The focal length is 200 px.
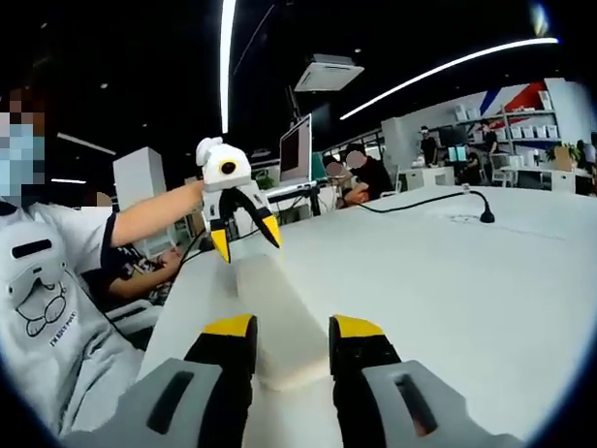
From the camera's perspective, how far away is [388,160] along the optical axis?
5.493 meters

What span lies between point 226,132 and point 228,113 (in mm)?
1033

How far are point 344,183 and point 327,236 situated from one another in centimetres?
220.6

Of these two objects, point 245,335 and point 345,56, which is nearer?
point 245,335

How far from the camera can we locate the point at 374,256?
0.302 meters

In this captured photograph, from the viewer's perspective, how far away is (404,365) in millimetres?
54

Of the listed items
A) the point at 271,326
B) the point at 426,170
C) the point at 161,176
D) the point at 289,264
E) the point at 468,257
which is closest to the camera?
the point at 271,326

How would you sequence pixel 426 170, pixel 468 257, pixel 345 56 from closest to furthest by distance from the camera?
pixel 468 257
pixel 345 56
pixel 426 170

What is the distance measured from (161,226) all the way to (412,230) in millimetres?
524

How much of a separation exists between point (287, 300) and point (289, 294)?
11 millimetres

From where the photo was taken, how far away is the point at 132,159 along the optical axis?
350.8cm

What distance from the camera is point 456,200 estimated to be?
0.526m

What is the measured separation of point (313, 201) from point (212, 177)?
621mm

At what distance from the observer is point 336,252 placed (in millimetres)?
354

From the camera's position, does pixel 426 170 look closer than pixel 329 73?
No

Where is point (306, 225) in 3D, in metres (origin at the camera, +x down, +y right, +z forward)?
(0.004, 0.025, 0.620)

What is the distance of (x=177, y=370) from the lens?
1.92 inches

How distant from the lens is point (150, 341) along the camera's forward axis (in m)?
0.162

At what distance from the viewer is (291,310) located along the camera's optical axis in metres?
0.170

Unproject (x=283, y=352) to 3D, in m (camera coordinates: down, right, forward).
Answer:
(0.089, -0.010, 0.121)

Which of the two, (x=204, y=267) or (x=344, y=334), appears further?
(x=204, y=267)

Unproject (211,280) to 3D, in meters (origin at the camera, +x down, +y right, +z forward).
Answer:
(0.101, -0.153, 0.330)

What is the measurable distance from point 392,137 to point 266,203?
6198 millimetres
